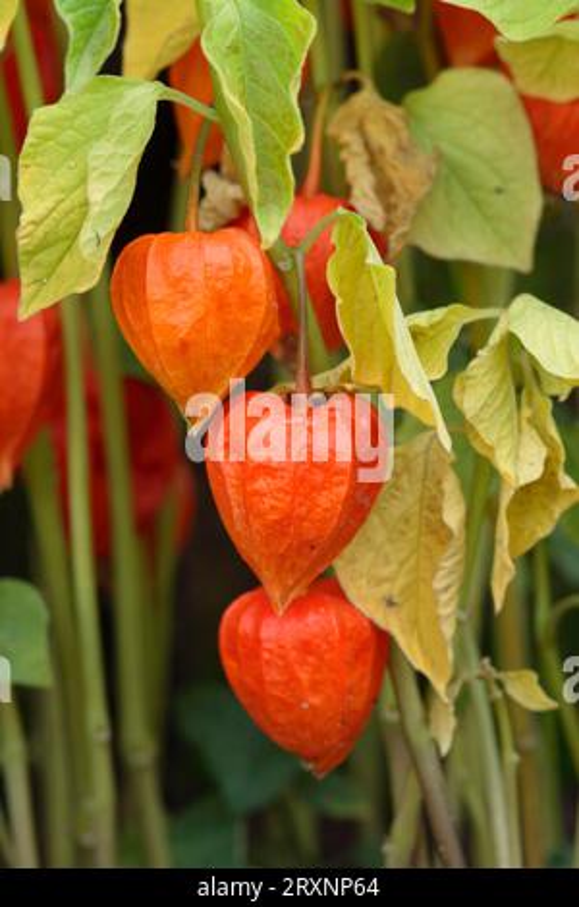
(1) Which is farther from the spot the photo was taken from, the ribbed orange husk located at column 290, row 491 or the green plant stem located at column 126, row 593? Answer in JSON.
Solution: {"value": "green plant stem"}
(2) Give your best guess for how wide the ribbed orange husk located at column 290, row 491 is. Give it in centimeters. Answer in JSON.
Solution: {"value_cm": 5}
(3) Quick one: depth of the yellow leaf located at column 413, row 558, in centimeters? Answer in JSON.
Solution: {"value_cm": 75}
